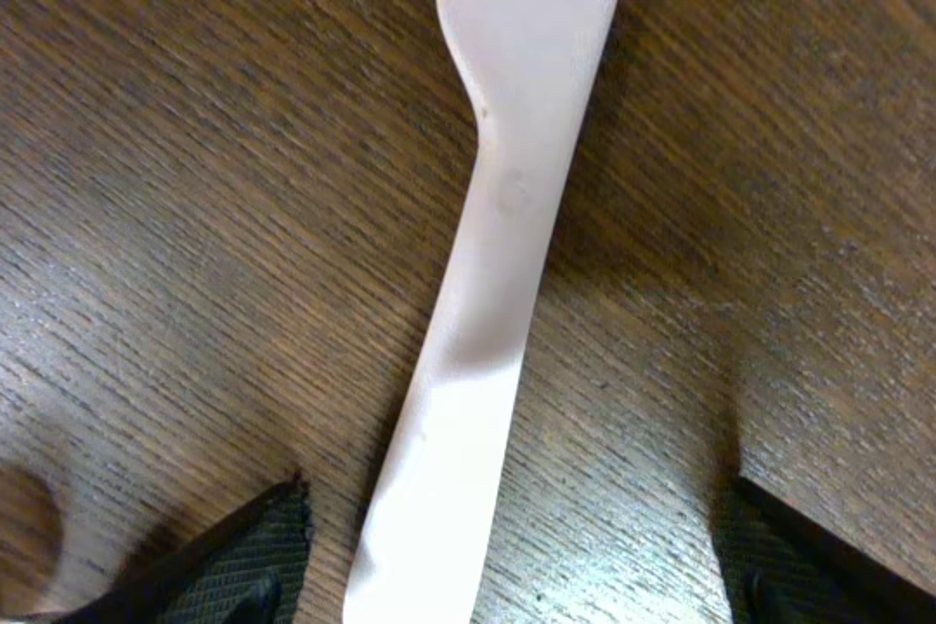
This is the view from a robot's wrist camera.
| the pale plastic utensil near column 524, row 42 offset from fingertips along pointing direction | 1.0cm |
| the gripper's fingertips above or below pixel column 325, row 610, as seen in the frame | above |
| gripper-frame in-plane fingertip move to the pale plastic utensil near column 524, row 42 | right 0.2cm, up 7.2cm |
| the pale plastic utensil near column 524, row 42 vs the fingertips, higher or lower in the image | higher |
